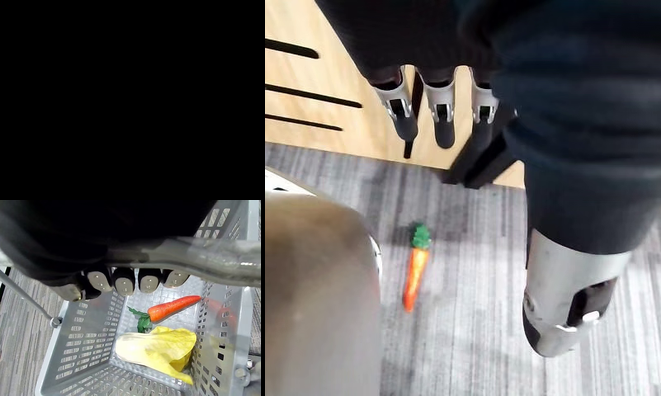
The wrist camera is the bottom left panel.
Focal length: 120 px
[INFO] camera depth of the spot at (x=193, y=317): 0.287 m
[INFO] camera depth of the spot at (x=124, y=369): 0.309 m
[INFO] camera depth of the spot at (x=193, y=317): 0.287 m
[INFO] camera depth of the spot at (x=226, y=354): 0.119 m
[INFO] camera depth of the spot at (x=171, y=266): 0.064 m
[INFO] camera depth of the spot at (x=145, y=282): 0.084 m
